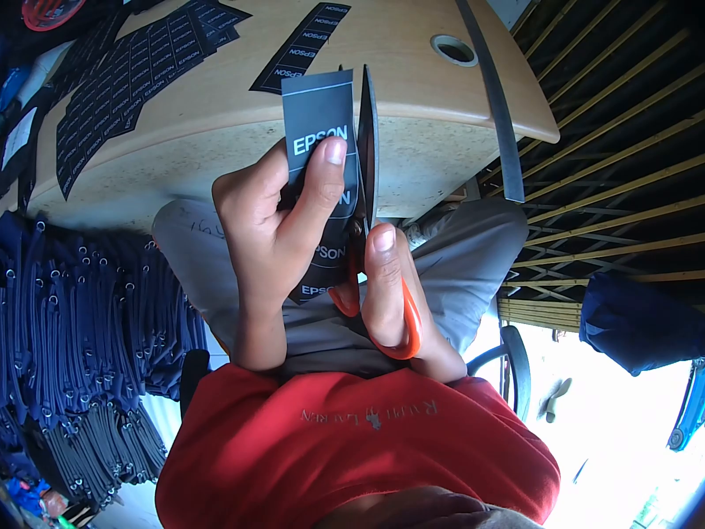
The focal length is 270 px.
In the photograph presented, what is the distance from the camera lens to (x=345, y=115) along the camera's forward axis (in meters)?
0.123

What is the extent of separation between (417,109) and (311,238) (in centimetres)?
20.7

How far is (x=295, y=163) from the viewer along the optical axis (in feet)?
0.407

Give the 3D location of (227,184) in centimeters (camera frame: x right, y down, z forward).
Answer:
(-6.6, -4.3, 12.9)

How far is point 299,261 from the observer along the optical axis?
15.4 centimetres

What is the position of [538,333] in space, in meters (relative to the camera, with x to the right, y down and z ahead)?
(0.884, 0.324, 1.028)

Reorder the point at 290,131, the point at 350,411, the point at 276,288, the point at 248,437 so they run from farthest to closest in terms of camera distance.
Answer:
the point at 350,411
the point at 248,437
the point at 276,288
the point at 290,131

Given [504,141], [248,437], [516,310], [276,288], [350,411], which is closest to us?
[276,288]

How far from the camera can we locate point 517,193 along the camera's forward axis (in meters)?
0.246

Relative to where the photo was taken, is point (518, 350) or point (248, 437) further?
point (518, 350)

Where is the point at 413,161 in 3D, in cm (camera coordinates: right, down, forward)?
(10.6, -17.9, 43.7)

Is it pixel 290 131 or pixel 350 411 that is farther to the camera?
pixel 350 411

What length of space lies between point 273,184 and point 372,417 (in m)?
0.273

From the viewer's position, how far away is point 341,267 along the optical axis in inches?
7.62

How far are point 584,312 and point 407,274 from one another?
2.002 ft

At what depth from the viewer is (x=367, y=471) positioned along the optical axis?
18.6 cm

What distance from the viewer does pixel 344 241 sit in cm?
17.4

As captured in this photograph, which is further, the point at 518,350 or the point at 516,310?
the point at 516,310

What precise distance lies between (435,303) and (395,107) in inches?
12.08

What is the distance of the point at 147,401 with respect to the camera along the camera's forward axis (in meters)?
0.859

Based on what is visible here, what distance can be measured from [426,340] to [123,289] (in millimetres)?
778

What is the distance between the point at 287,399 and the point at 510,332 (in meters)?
0.404

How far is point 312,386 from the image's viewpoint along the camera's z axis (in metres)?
0.304
